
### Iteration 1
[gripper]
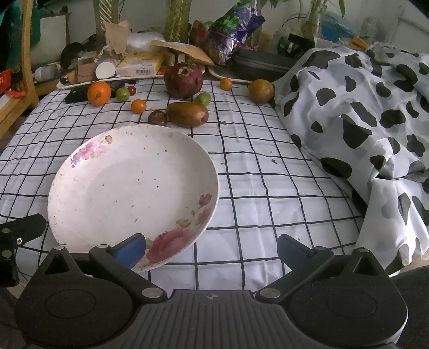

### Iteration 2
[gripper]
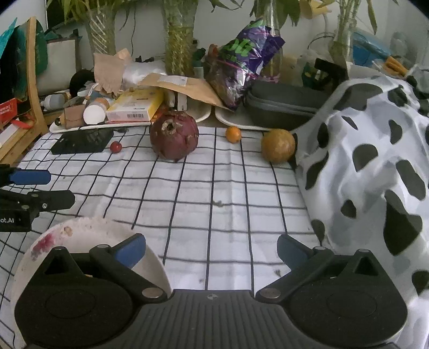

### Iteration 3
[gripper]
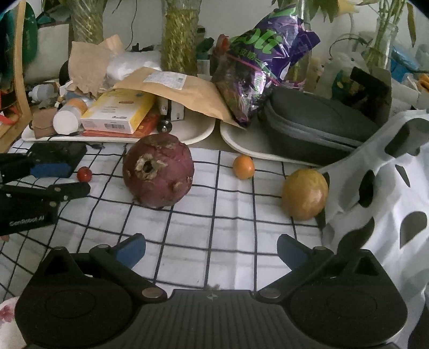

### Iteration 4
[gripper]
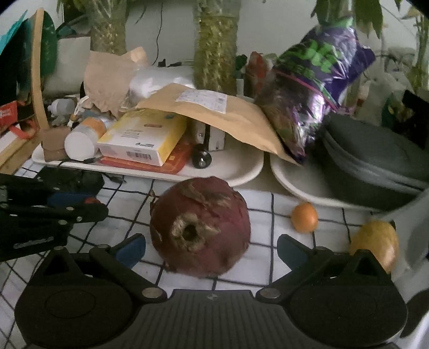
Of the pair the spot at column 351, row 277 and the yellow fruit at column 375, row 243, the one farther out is the yellow fruit at column 375, row 243.
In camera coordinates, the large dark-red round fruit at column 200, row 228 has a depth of 11.6 centimeters.
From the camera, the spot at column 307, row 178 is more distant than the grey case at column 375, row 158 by 7.1 centimeters.
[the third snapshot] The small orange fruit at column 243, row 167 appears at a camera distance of 24.2 centimeters.
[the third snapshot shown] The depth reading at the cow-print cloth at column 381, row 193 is 15.4 centimeters.
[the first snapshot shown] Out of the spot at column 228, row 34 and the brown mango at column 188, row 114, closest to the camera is the brown mango at column 188, row 114.
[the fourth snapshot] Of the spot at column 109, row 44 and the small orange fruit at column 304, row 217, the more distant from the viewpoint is the spot at column 109, row 44.
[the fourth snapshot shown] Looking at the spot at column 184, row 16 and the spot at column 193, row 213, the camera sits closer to the spot at column 193, row 213.
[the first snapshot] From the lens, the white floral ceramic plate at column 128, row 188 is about 22.8 centimeters away.
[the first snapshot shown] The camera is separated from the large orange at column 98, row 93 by 31.4 centimeters.
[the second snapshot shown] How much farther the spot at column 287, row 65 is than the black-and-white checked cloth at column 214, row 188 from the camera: 27.2 centimeters.
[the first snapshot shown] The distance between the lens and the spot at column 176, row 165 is 25.3 centimeters.
